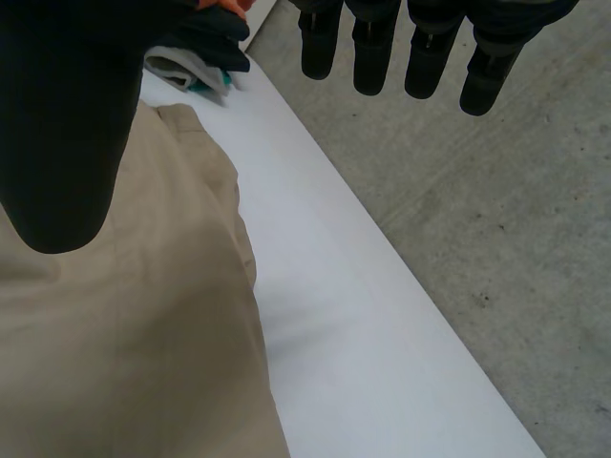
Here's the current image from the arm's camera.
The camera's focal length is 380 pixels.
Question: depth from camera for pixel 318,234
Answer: 0.557m.

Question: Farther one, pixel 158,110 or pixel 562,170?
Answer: Pixel 562,170.

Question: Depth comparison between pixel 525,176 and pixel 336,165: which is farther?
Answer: Pixel 336,165.

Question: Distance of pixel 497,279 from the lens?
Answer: 0.597m.

